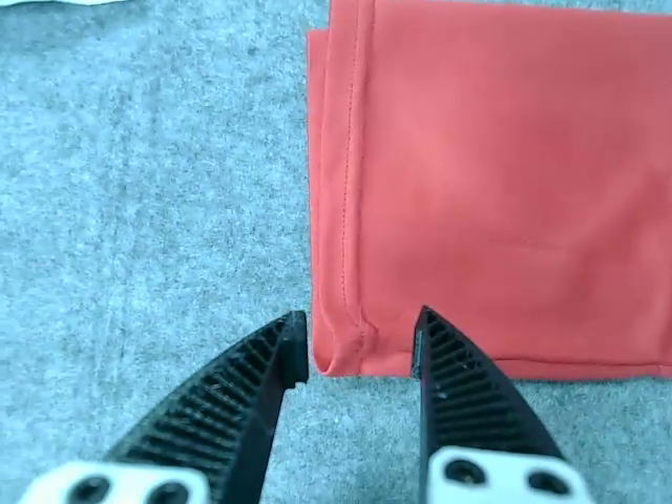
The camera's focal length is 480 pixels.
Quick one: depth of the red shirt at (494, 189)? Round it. About 0.19 metres
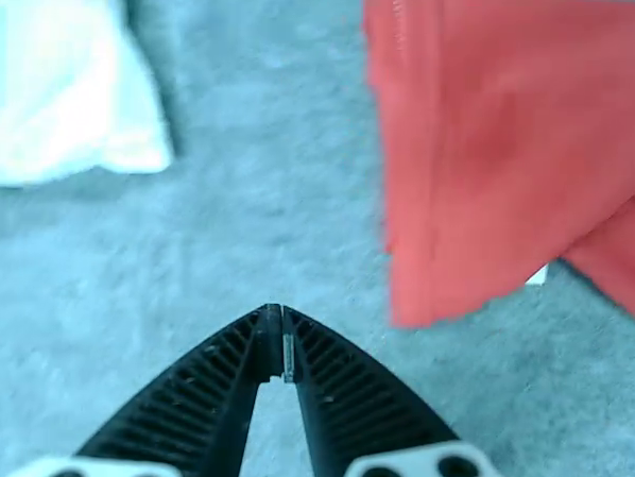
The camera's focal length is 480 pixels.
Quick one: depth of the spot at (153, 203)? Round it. About 0.22 metres
